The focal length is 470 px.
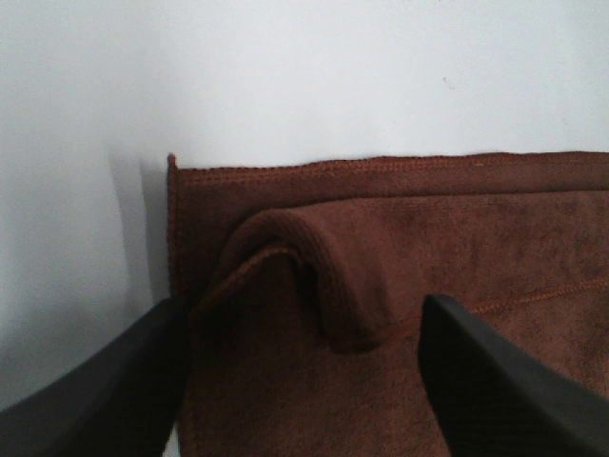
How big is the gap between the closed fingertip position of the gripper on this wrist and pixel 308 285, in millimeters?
26

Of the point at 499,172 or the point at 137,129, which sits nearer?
the point at 137,129

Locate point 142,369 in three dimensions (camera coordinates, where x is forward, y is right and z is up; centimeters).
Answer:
(8.9, -3.0, -3.0)

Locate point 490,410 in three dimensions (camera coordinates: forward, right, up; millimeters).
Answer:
(83, 33, -36)

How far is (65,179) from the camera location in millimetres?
126

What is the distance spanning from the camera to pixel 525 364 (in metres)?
0.085

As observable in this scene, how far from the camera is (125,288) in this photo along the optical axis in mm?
129

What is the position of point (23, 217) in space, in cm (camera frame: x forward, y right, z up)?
(12.0, -7.1, -0.3)

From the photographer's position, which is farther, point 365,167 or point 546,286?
point 546,286

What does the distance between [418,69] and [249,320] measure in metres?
0.122

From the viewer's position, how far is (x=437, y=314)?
0.353ft

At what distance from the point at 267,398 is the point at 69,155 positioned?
3.45 inches

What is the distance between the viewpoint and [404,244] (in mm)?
162

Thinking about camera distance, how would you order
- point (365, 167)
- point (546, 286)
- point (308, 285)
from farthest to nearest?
point (546, 286) → point (365, 167) → point (308, 285)

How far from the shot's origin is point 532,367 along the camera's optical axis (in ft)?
0.276

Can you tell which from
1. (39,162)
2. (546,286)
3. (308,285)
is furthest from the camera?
(546,286)

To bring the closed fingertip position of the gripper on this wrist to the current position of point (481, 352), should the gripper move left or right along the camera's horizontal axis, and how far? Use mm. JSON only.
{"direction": "right", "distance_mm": 34}

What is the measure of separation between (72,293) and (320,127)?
9.4cm

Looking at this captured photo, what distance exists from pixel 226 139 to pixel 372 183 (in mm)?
56

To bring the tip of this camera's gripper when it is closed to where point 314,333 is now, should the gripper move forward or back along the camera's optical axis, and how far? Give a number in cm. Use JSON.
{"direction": "forward", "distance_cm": 2.3}

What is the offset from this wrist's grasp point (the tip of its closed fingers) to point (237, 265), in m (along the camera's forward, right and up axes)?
(0.013, -0.018, 0.015)

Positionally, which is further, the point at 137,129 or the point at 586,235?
the point at 586,235

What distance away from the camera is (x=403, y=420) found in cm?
15.7

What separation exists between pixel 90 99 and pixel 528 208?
16.8 cm

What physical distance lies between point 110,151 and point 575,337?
0.650 feet

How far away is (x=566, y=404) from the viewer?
0.071m

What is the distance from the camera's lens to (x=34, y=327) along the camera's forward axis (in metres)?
0.118
